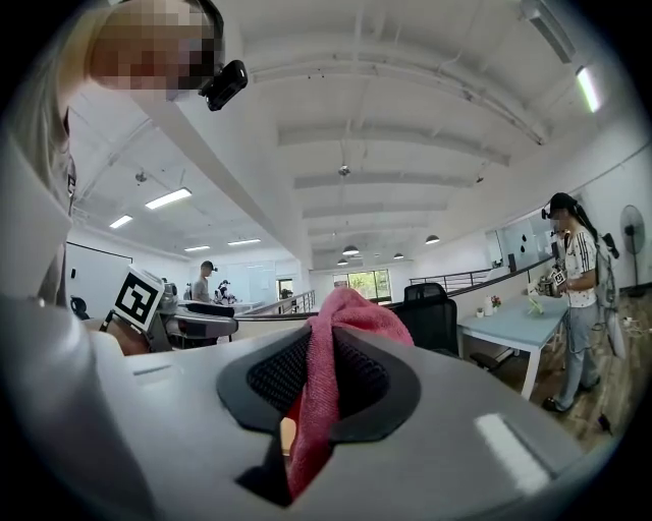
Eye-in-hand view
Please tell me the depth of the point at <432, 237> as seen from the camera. 471 cm
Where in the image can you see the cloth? <322, 371>
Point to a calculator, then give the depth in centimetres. I'd need a view that shows the calculator, and this one doesn't.
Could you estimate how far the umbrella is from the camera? I don't see the umbrella anywhere in the frame.
